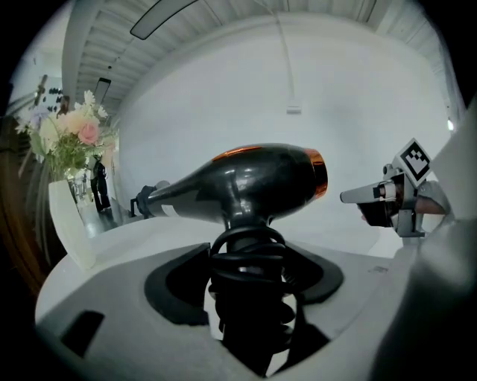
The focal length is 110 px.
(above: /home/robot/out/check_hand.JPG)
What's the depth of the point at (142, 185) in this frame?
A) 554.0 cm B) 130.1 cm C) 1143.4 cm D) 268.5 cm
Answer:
B
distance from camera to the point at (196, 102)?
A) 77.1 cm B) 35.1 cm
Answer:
A
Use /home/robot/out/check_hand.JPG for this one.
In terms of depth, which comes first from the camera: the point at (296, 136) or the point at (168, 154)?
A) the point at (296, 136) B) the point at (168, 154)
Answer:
A
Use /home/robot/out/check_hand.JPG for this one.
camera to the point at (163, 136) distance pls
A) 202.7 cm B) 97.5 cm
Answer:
B
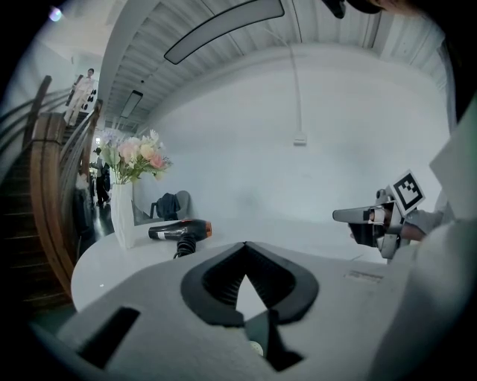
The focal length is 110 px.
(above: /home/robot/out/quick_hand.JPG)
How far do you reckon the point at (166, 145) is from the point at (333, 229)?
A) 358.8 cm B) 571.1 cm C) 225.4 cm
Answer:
C
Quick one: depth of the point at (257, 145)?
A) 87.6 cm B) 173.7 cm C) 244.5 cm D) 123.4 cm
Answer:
A
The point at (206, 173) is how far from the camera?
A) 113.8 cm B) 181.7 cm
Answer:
A
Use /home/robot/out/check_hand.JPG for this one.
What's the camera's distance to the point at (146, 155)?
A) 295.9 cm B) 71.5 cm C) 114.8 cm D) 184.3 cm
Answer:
C
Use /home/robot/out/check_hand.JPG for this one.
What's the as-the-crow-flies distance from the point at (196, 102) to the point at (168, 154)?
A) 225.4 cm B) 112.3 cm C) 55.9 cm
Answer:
C
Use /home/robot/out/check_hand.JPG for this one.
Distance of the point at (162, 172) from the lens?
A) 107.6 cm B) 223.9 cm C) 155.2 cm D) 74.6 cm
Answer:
A
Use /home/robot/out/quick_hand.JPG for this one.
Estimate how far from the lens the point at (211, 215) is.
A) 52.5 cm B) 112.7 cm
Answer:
B
